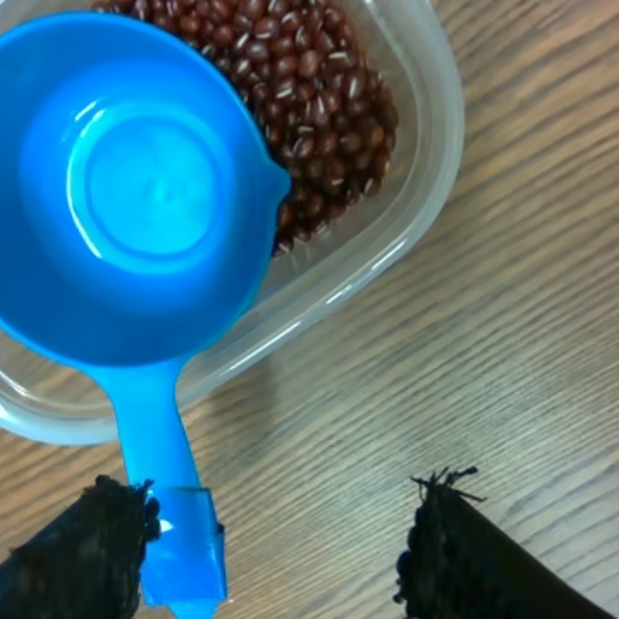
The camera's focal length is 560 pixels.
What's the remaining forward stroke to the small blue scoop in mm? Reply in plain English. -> 102 millimeters more.
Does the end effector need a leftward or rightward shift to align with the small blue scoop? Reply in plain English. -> Left, I think.
